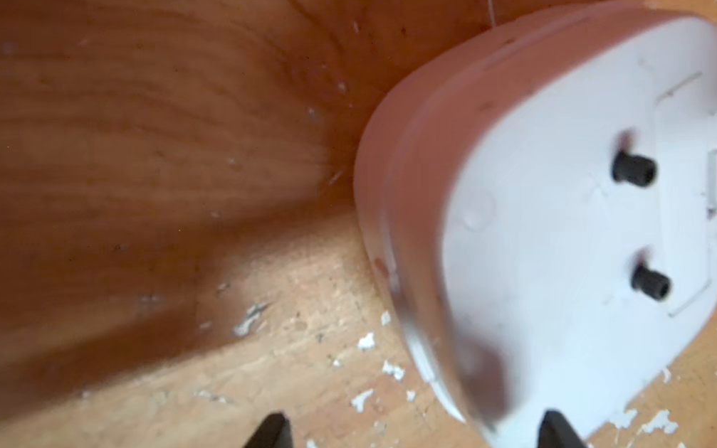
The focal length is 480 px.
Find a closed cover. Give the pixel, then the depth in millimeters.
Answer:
[684,205], 105 millimeters

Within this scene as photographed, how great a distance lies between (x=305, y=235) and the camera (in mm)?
113

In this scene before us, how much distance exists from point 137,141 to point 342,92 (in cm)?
4.1

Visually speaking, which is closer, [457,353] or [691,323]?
[457,353]

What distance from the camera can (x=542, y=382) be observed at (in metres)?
0.103

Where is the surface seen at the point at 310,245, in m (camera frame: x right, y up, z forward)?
(-0.010, -0.004, 0.115)

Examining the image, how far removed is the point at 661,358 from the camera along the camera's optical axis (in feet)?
0.395

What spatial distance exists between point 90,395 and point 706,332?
233mm

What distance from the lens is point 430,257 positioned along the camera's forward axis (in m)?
0.086

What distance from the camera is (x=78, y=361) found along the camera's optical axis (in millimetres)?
104

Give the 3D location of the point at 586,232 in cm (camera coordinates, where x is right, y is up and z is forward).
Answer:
(4.8, -0.2, 9.5)

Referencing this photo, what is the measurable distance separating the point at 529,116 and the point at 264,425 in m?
0.072

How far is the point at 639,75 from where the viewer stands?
0.088m

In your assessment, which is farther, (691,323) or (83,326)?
(691,323)

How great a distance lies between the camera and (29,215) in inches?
3.61

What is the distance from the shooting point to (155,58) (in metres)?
0.089

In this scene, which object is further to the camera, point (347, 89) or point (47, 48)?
point (347, 89)

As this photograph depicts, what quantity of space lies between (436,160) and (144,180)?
0.182ft
